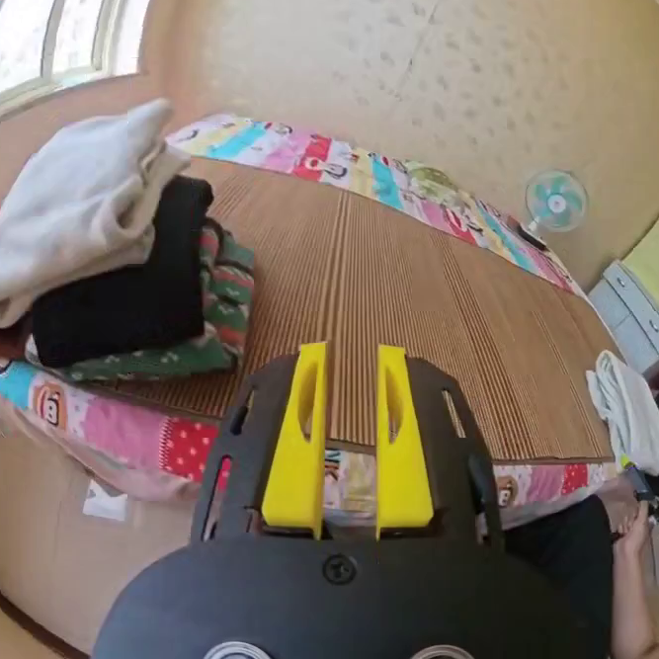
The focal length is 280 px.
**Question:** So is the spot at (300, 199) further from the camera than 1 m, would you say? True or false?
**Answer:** false

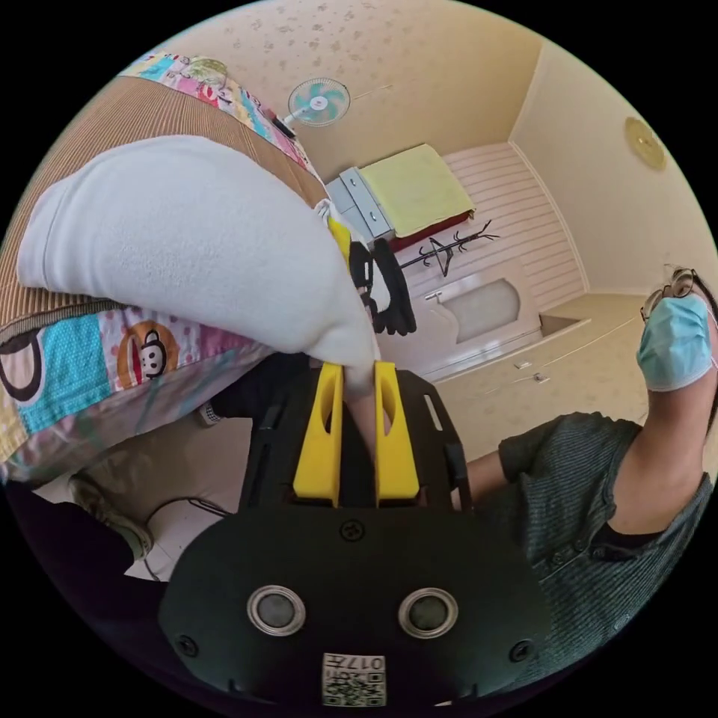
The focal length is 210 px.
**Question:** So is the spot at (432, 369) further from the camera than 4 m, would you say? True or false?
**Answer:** false

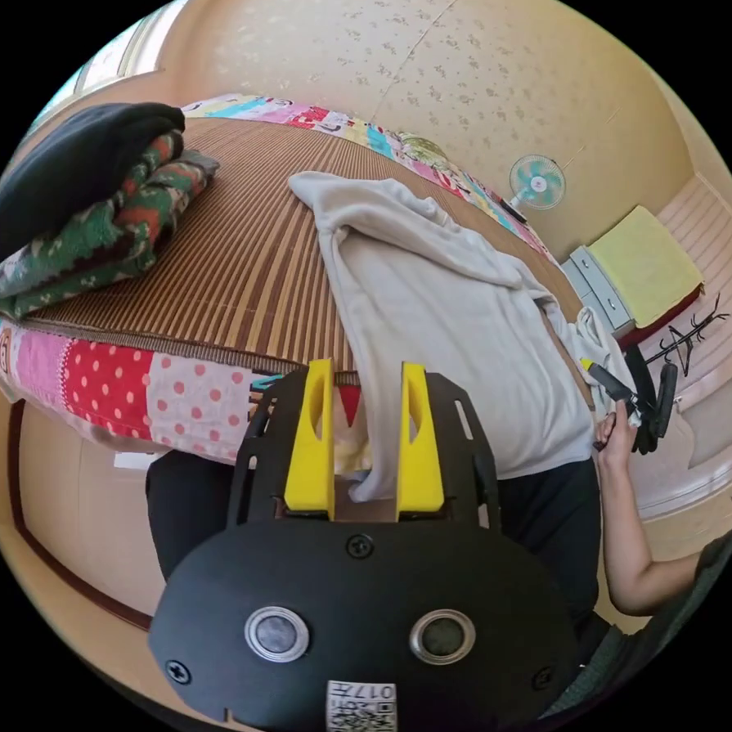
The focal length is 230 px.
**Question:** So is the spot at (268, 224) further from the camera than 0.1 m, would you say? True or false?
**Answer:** true

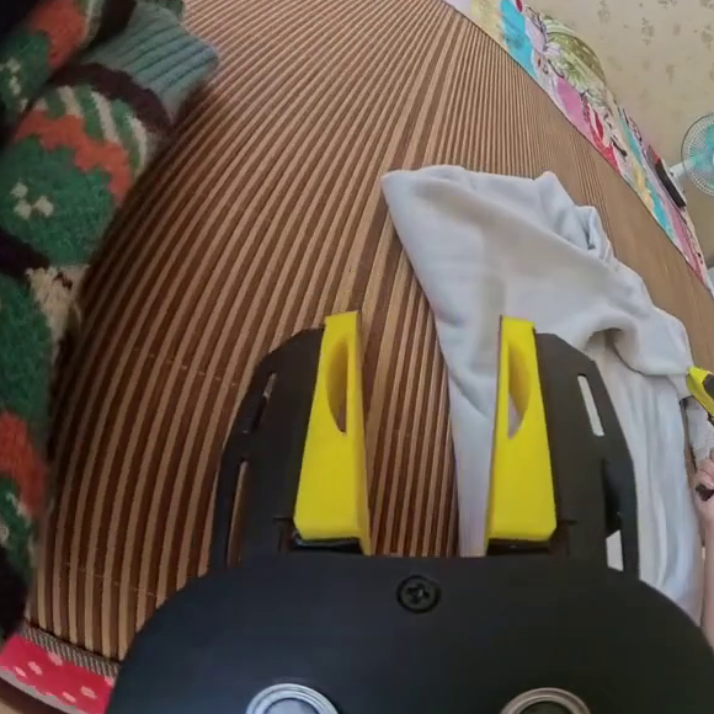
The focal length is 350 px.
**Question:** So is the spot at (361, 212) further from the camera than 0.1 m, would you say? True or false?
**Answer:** true

